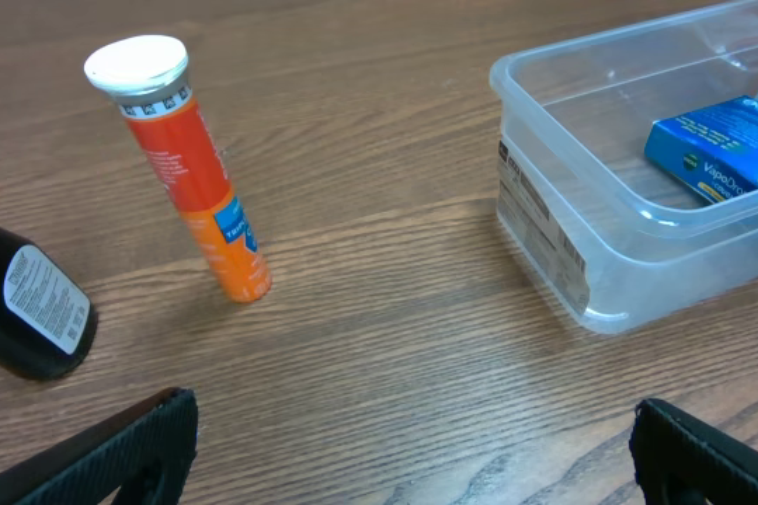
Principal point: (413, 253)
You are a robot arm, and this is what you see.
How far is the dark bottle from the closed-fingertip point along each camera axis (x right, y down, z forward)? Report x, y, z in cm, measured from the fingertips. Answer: (-17.3, -0.6, 10.8)
